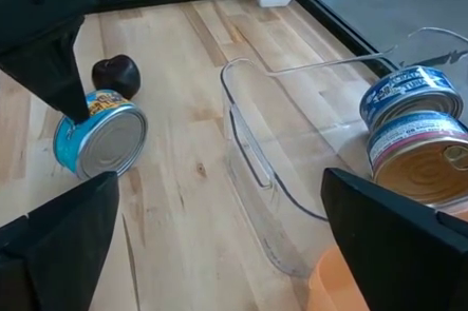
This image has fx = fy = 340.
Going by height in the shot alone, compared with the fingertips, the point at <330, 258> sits lower.
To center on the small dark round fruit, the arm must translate left.
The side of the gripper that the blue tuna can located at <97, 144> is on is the left.
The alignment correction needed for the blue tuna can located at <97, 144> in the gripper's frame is 3.7 inches left and 2.3 inches down.
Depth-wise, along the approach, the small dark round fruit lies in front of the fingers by 11.3 inches.
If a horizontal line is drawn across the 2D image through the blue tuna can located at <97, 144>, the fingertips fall below it.
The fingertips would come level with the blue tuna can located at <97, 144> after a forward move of 6.7 inches.
